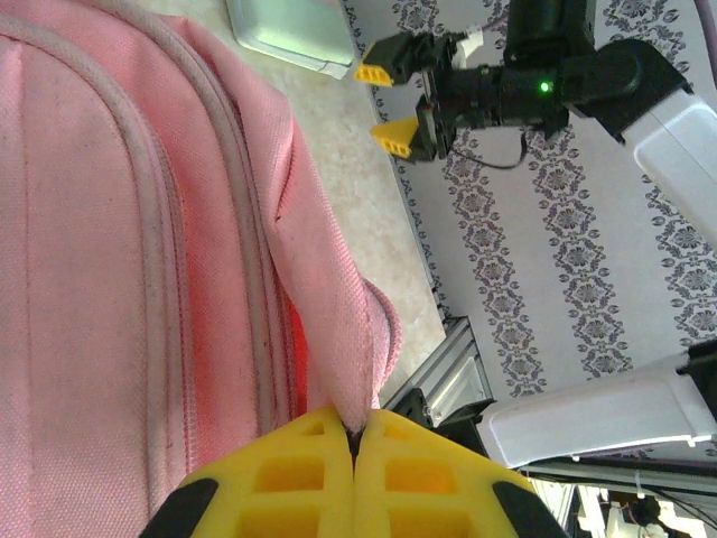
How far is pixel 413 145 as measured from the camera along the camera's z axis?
19.52 inches

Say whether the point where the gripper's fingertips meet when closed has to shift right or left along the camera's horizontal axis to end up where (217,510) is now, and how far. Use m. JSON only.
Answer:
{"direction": "left", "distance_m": 0.020}

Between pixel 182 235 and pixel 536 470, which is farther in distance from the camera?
pixel 536 470

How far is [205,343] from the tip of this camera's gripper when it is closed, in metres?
0.044

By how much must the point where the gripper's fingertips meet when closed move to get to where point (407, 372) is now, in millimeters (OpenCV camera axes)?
(74, 113, 535)

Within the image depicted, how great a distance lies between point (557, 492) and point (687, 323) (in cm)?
62.0

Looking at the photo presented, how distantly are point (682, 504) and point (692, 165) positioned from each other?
1.953 ft

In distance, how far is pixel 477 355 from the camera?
814mm

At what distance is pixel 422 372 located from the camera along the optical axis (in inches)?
25.98

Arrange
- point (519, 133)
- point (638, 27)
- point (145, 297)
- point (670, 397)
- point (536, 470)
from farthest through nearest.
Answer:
point (536, 470)
point (519, 133)
point (638, 27)
point (670, 397)
point (145, 297)

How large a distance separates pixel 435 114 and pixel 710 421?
0.348 m

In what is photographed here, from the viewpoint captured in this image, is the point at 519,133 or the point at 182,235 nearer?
the point at 182,235

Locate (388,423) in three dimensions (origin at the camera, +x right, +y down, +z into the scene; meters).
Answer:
(0.007, 0.029, 0.084)

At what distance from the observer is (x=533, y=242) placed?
696 mm

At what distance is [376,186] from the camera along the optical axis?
2.124 feet

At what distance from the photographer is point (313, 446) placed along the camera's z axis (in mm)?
74

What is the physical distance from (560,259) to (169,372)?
2.249ft

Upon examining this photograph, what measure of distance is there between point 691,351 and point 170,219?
16.90 inches

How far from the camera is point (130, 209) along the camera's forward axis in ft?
0.343

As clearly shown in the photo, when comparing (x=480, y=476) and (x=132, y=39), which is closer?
(x=480, y=476)

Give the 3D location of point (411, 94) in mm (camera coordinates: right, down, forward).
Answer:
(97, -292, 735)

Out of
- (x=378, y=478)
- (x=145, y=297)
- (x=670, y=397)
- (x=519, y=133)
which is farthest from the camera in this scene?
(x=519, y=133)

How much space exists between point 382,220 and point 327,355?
0.568 metres

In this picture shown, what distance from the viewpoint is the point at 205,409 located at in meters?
0.105

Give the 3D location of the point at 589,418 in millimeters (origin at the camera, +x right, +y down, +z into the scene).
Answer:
(212, 134, 391)

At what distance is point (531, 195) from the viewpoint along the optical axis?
67.6 cm

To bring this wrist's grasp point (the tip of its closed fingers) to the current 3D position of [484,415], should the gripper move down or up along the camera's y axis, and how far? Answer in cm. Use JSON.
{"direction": "down", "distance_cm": 12.0}
